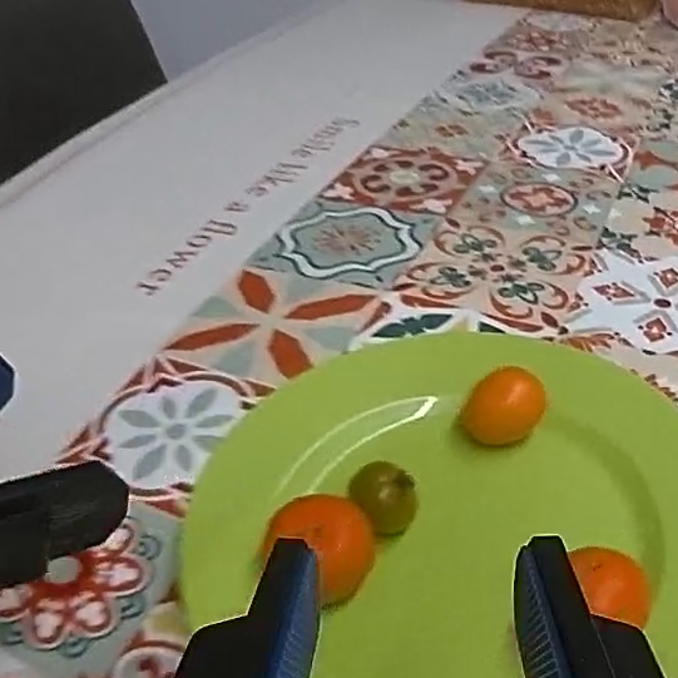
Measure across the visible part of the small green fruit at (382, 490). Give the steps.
Real span ≈ 3.0 cm
Edges: (366, 465), (408, 529)
Apparent span = √((408 − 366)² + (529 − 465)²) = 77 px
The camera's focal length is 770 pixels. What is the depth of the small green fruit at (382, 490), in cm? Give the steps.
Distance = focal length × real span ÷ apparent span = 770 × 3.0 ÷ 77 = 30.0 cm
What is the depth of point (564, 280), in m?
0.44
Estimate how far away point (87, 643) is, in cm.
26.9
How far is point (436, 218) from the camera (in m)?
0.51
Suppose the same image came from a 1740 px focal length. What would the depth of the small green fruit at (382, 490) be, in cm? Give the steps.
Distance = focal length × real span ÷ apparent span = 1740 × 3.0 ÷ 77 = 67.8 cm
